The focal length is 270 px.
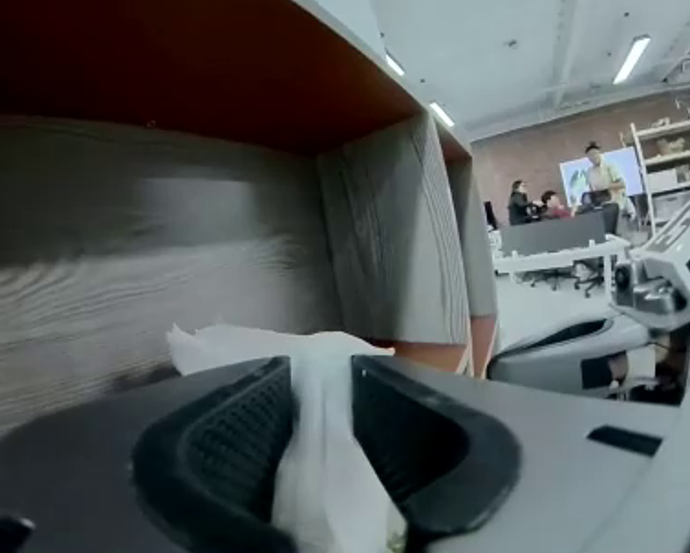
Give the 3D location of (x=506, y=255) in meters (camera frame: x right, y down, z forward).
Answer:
(1.276, -0.133, 2.052)

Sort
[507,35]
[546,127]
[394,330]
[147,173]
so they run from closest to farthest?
[147,173] → [394,330] → [507,35] → [546,127]

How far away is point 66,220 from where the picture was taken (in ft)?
0.324

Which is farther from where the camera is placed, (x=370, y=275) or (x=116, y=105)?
(x=370, y=275)

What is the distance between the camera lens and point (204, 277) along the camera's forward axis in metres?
0.171

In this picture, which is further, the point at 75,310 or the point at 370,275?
the point at 370,275

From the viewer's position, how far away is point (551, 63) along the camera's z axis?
7.131ft

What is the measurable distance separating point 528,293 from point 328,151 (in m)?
3.742

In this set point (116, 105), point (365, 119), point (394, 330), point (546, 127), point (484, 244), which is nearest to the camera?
point (116, 105)

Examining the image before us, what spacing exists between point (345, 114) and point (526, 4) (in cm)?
269.9

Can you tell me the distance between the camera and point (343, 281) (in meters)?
0.286

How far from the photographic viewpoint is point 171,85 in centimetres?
10.0

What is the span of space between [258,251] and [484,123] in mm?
4844

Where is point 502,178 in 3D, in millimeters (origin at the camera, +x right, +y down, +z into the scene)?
(2556, -1480, 3958)

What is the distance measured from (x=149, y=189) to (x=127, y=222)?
0.082 feet

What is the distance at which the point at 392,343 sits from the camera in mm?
262

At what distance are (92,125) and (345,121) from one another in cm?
17.6

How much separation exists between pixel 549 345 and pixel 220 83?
0.263 meters

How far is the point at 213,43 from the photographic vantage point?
0.264 feet

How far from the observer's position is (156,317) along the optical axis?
143 mm

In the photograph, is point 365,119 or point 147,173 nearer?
point 147,173

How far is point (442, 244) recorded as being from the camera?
0.737 feet

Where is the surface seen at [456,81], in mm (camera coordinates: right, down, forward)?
(1326, -2145, 2548)
